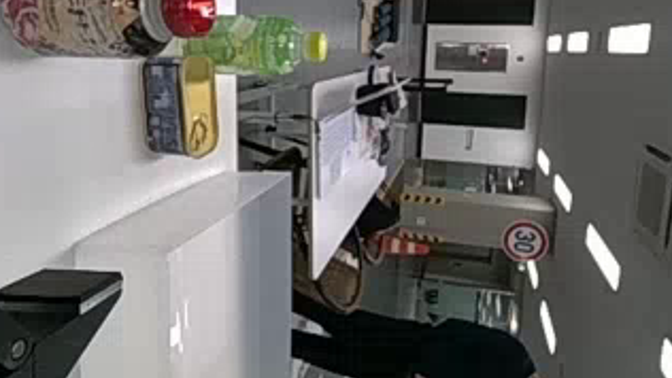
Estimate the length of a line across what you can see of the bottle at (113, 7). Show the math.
Actual span ≈ 13.1 cm
Edges: (3, 7), (215, 7)
Apparent span = 215 - 3 = 212 px
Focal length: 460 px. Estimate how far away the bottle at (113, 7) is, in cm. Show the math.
Distance = focal length · actual span / apparent span = 460 · 13.1 / 212 = 28.4 cm
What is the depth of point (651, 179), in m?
3.842
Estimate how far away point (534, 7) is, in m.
6.833
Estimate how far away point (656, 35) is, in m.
3.946
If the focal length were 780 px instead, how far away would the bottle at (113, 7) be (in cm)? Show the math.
Distance = focal length · actual span / apparent span = 780 · 13.1 / 212 = 48.2 cm
